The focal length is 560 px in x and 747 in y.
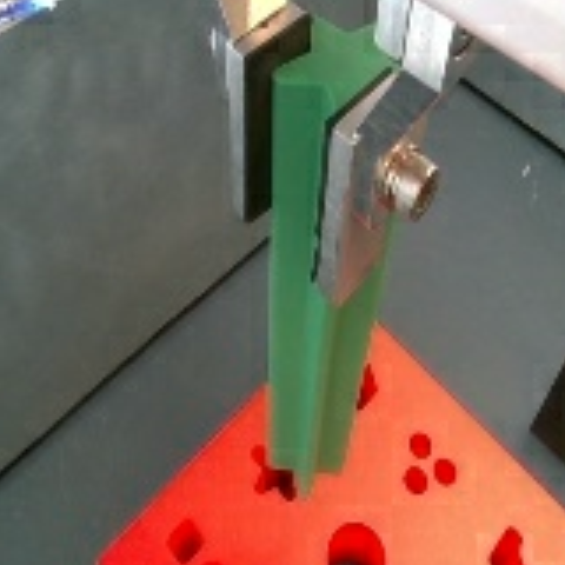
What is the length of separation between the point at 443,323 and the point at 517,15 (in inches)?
16.65

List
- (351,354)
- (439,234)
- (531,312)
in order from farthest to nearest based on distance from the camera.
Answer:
(439,234) > (531,312) > (351,354)

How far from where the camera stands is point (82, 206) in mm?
436

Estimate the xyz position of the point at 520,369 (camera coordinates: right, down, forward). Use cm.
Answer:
(19.6, 5.4, 45.6)

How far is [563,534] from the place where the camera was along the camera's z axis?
1.099 feet

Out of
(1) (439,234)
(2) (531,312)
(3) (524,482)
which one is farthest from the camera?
(1) (439,234)

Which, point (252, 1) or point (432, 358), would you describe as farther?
point (432, 358)

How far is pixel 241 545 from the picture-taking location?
0.332 metres

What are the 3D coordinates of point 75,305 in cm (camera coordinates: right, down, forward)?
(-16.3, 1.4, 43.2)

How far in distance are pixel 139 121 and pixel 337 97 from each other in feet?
1.174

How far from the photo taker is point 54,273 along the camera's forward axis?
1.392 ft

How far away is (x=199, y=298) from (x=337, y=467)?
285 mm

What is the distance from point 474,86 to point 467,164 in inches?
4.16

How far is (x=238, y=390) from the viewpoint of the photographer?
447 millimetres

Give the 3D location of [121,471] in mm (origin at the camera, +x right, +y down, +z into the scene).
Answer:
(-122, 108, 411)

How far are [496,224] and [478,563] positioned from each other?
28.6 centimetres

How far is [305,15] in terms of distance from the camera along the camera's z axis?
13.9 centimetres

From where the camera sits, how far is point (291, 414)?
0.210m

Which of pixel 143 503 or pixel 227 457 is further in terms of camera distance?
pixel 143 503

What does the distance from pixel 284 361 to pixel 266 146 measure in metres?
0.068

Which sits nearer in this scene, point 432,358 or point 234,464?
point 234,464

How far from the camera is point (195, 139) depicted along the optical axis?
484mm

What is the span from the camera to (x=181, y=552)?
34.6 centimetres
